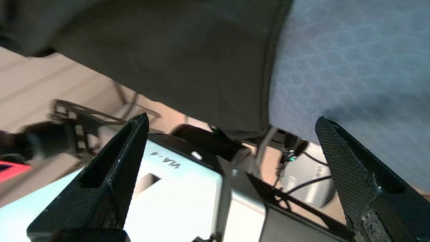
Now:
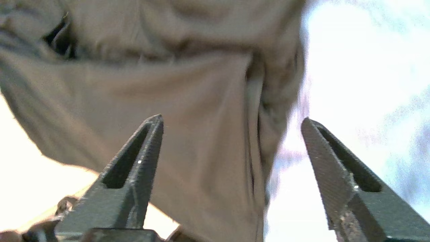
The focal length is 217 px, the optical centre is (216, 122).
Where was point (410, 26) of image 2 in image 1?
out of view
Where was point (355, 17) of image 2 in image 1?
out of view
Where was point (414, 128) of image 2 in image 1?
out of view
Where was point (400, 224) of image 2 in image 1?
on the gripper
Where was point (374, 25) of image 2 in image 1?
out of view
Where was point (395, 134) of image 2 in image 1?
out of view
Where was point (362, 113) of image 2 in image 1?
out of view
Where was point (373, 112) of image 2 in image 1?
out of view
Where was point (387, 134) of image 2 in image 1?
out of view
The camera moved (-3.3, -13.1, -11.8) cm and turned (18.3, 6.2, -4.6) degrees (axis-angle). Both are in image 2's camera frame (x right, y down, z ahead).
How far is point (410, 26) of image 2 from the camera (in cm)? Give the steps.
Same point in image 1: out of view, so can't triangulate
Depth ≈ 11.2 cm
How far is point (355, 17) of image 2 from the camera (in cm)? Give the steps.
Same point in image 1: out of view, so can't triangulate
Depth ≈ 12.3 cm
